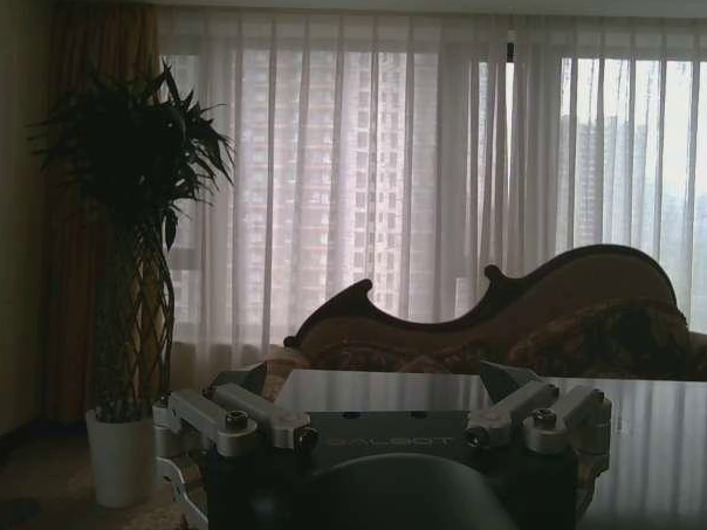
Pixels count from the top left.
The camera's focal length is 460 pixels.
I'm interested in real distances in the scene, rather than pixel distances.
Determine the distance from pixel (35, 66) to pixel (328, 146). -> 1.5 metres
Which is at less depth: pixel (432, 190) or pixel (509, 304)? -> pixel (509, 304)
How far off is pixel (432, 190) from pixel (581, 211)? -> 0.8 metres
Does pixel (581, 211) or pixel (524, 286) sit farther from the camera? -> pixel (581, 211)
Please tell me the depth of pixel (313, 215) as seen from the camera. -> 2.6 metres
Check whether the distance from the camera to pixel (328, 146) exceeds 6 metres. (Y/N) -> N
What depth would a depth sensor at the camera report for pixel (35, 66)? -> 2.3 metres
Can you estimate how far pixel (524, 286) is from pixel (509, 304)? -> 0.1 metres
